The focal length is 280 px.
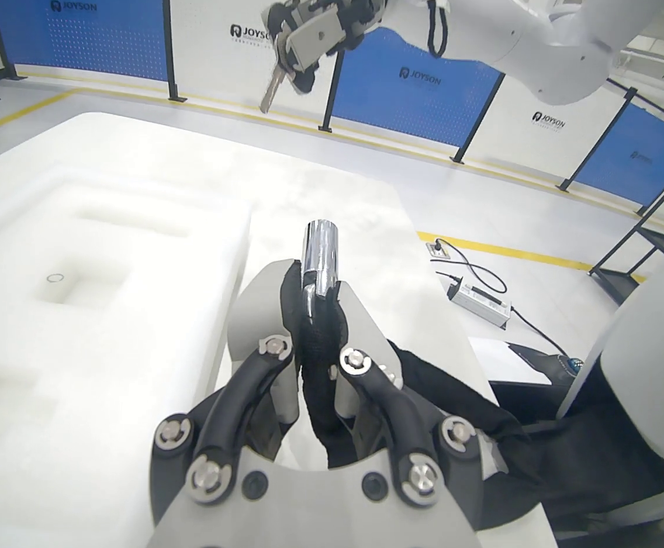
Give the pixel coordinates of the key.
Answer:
(270, 92)

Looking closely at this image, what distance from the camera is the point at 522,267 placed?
1.730 metres

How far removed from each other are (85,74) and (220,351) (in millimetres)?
3499

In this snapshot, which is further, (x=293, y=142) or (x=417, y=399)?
(x=293, y=142)

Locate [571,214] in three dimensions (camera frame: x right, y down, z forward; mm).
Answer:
(2306, -571, 2719)

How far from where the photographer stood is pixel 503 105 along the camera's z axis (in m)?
2.783

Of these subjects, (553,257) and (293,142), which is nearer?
(553,257)

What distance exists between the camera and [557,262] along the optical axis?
6.206 ft

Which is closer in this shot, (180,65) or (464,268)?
(464,268)

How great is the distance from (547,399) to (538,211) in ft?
8.269

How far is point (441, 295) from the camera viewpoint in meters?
0.359

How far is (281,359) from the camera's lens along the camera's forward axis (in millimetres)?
84

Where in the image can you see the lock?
[322,249]

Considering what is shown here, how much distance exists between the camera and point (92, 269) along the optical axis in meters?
0.202

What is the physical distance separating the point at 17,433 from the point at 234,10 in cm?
299.6

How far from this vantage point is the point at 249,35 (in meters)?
2.245

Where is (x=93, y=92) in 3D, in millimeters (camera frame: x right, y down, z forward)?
(-2095, -1616, 2285)

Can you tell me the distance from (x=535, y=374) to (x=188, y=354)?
0.722m

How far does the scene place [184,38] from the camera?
2.224 metres
